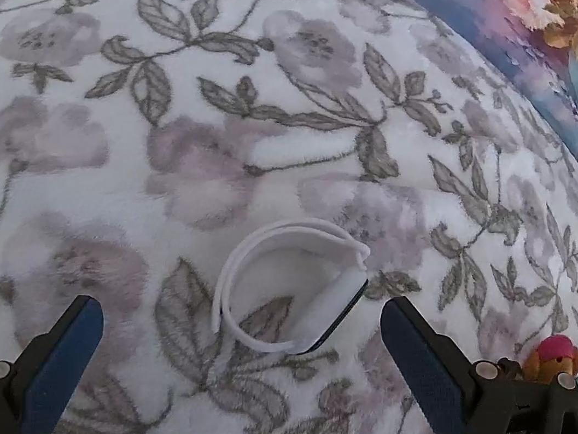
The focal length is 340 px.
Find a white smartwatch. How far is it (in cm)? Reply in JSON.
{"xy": [315, 236], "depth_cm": 13.2}
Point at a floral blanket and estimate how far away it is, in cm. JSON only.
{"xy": [109, 80], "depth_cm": 15.6}
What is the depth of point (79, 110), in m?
0.147
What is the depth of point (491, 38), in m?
0.235
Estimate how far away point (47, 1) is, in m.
0.171
